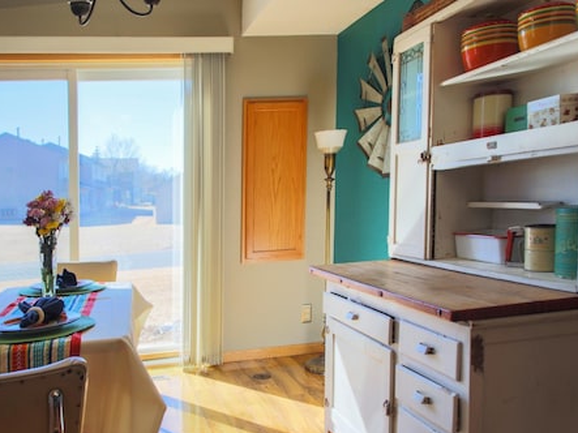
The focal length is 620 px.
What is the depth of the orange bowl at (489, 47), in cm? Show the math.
Opposite edges: (460, 52), (517, 31)
True size ≈ 22.8 cm
Apparent size = √((517 - 460)² + (52 - 31)²) = 61 px
Distance from the camera = focal length · true size / apparent size = 620 · 22.8 / 61 = 231.7 cm
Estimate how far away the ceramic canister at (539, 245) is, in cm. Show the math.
Opposite edges: (540, 223), (539, 272)
True size ≈ 16.6 cm
Apparent size = √((540 - 539)² + (272 - 223)²) = 49 px
Distance from the camera = focal length · true size / apparent size = 620 · 16.6 / 49 = 210.0 cm
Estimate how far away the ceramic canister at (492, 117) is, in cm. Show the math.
Opposite edges: (491, 92), (491, 136)
True size ≈ 17.5 cm
Apparent size = 136 - 92 = 44 px
Distance from the camera = focal length · true size / apparent size = 620 · 17.5 / 44 = 246.6 cm
